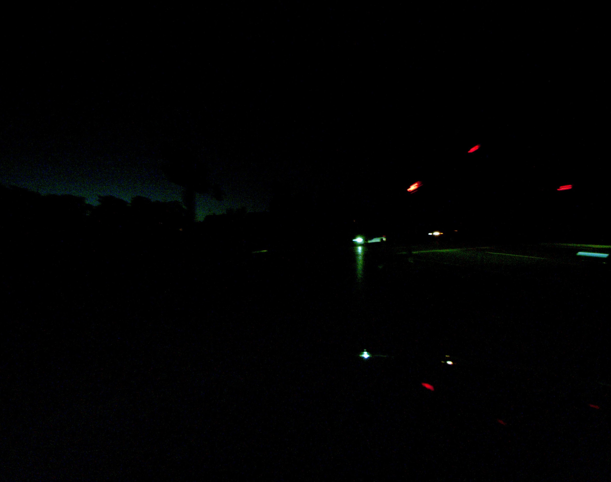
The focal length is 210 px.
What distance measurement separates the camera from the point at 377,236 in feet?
88.0

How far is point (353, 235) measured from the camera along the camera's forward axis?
40441 millimetres

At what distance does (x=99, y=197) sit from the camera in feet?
123

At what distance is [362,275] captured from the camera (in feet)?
29.0

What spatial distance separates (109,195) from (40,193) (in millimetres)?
13304

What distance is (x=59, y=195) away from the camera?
39990 millimetres

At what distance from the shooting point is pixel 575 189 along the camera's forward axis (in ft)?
42.5

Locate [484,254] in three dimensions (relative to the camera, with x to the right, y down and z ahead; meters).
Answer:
(10.44, 0.62, 12.60)

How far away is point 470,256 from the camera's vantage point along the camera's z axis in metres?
12.2

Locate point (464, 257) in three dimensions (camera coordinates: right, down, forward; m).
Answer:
(8.71, 0.78, 11.87)

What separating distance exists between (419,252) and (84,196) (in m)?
57.8

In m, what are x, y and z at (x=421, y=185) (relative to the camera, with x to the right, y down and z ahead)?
(25.56, -12.83, 47.84)

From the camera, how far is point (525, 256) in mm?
10884

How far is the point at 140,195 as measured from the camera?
207ft
